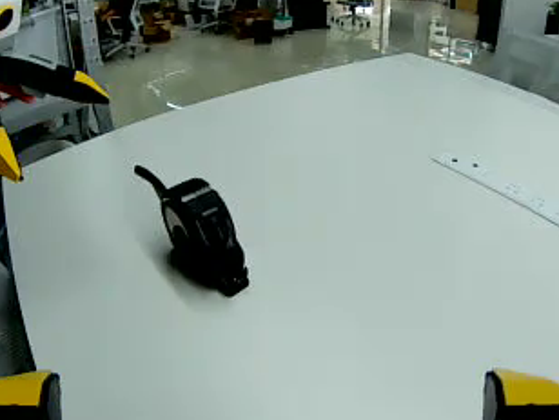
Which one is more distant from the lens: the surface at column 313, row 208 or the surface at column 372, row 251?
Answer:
Farther: the surface at column 313, row 208
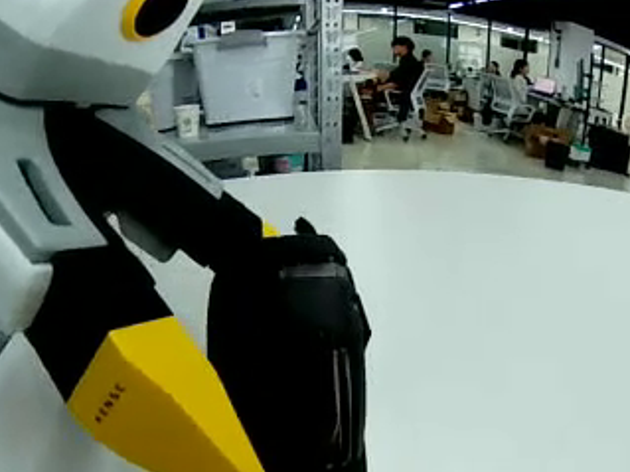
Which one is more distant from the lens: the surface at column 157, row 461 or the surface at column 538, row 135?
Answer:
Farther: the surface at column 538, row 135
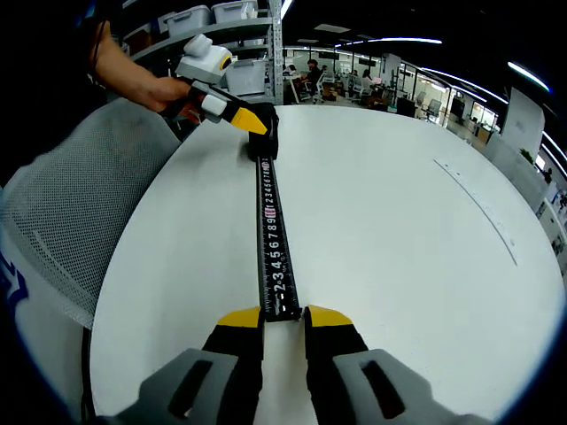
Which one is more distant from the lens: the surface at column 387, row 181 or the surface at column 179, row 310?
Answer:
Farther: the surface at column 387, row 181
